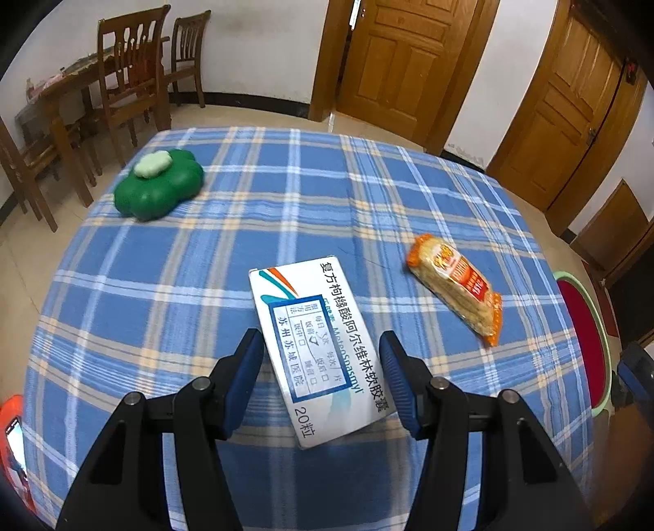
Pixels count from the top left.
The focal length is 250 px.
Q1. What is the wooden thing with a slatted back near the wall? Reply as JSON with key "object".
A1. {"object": "chair"}

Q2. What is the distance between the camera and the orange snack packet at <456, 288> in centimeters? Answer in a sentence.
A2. I'd say 16.6 cm.

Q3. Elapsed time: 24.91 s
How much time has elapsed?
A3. The elapsed time is 24.91 s.

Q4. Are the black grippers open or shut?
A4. Open

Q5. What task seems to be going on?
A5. A two-gripper setup seems to be reaching for or handling a white box on a table.

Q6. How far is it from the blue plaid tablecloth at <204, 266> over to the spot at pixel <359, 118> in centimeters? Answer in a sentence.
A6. It comes to 204.0 cm.

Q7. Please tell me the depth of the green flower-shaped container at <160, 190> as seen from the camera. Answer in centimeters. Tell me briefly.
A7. Maybe 17.4 cm.

